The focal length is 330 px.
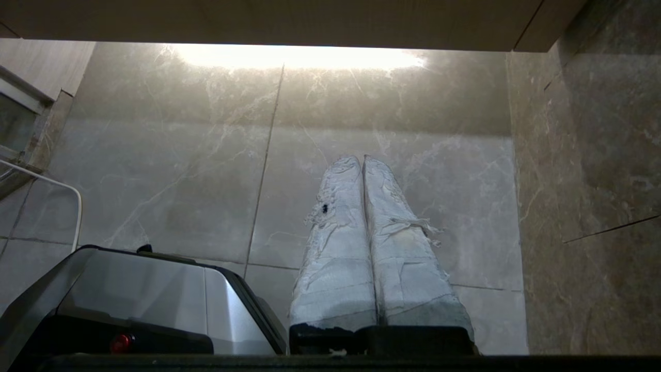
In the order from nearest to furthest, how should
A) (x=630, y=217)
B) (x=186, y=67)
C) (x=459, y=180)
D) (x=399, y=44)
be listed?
(x=630, y=217)
(x=399, y=44)
(x=459, y=180)
(x=186, y=67)

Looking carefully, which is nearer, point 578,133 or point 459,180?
point 578,133

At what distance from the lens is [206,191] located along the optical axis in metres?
0.785

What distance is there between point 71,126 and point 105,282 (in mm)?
624

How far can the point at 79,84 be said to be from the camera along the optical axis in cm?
93.2

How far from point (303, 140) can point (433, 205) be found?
1.097 feet

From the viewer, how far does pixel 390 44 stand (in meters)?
0.615

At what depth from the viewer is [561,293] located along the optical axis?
527mm

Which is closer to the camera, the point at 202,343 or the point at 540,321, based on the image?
the point at 202,343

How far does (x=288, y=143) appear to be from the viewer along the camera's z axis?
806 millimetres

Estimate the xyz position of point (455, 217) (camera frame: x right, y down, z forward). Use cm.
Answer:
(26.7, 6.3, 70.7)

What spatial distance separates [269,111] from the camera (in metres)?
0.842

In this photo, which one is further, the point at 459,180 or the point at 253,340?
the point at 459,180

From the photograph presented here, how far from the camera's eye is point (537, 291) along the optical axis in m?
0.596

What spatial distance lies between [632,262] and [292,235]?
0.559 meters

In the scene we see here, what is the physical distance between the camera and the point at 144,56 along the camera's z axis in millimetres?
946

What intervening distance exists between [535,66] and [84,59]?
1150 mm

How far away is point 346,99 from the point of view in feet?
2.730

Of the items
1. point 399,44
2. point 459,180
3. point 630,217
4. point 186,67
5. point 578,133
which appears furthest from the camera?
point 186,67

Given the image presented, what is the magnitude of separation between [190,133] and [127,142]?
16.9cm

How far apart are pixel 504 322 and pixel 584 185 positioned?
29.7 cm

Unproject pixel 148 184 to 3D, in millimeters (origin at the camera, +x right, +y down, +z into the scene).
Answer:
(-440, -8, 806)

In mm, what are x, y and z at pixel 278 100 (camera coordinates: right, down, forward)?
(-132, -222, 851)
